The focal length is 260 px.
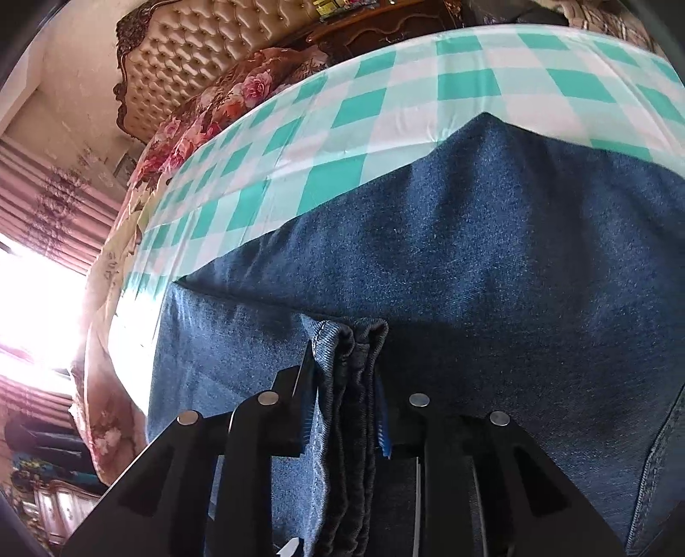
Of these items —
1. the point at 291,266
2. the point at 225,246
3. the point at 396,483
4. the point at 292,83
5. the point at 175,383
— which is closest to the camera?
the point at 396,483

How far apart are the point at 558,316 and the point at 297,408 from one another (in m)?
0.103

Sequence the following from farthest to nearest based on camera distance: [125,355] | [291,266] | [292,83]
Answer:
[292,83], [125,355], [291,266]

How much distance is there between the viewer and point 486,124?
0.109 m

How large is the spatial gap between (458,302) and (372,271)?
4.8 centimetres

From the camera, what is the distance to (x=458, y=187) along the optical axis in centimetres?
11.6

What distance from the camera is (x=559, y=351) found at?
0.075m

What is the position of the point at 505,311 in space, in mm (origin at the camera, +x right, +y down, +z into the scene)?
(65, 11, 92)

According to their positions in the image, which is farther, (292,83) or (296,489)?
(292,83)

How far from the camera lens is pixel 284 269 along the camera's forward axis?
6.85 inches

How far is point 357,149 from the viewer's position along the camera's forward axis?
20.2 cm

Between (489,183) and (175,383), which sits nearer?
(489,183)

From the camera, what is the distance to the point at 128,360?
1.218 feet

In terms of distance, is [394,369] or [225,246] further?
[225,246]

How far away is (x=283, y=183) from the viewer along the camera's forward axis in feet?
0.793

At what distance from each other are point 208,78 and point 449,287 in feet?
6.055

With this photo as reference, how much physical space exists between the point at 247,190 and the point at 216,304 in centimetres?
15.6

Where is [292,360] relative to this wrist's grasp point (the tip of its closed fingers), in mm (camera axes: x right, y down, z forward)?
(-30, 7, 13)

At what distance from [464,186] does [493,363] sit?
8.3cm

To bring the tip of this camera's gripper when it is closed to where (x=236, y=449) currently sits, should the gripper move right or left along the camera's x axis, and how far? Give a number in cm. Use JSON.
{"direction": "left", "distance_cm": 2.9}

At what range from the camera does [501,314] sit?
3.66 inches

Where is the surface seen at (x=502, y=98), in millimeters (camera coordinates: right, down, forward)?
(126, -147, 142)

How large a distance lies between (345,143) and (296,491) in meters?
0.264

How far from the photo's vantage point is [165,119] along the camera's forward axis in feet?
4.524

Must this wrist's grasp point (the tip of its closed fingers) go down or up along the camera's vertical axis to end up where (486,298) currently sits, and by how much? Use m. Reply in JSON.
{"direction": "up", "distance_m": 0.030}

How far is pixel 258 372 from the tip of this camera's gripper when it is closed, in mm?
64

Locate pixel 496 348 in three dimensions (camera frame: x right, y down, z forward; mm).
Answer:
(61, 25, 90)
